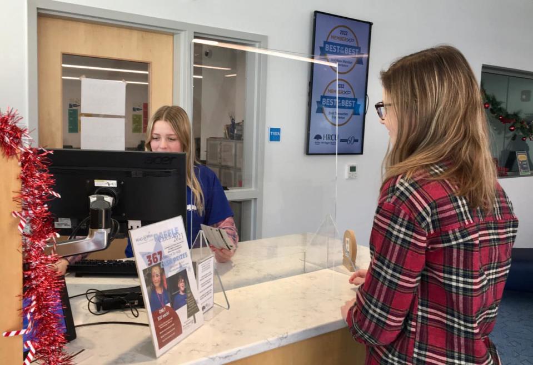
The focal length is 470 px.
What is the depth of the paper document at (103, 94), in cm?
296.1
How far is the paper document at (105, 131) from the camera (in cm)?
297.9
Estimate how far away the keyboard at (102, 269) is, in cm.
168.3
